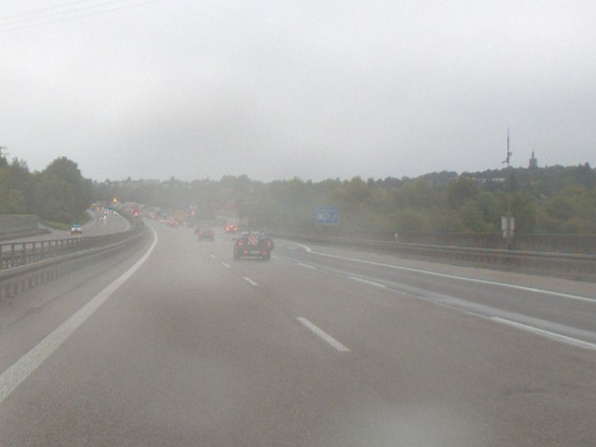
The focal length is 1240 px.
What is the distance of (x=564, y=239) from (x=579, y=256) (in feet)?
17.6

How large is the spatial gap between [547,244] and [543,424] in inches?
1738

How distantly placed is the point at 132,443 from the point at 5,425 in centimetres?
135

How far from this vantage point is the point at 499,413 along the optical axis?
10.8 metres

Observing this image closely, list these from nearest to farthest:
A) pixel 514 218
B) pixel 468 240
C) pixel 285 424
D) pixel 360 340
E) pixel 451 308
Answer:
pixel 285 424 → pixel 360 340 → pixel 451 308 → pixel 514 218 → pixel 468 240

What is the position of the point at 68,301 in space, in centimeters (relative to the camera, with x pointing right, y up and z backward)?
(-473, -155, -2537)

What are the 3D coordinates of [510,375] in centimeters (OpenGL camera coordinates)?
(233, -159, -1388)

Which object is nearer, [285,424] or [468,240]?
[285,424]

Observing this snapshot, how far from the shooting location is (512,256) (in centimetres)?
5602

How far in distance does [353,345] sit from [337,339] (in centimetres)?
90

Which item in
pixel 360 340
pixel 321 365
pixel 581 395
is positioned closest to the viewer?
pixel 581 395

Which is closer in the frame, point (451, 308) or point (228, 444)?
point (228, 444)

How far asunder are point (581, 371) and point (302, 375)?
3.28 metres

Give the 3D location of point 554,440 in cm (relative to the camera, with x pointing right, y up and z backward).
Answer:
(191, -154, -943)

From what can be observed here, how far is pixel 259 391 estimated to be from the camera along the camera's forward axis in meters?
12.0

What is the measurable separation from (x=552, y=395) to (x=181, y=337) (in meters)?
6.95

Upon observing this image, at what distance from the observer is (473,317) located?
22.8m

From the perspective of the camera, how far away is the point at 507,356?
1537 centimetres

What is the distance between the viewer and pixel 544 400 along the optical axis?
38.7 feet

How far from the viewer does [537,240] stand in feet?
180

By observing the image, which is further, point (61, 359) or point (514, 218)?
point (514, 218)

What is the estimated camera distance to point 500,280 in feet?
127

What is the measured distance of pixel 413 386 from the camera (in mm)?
12491
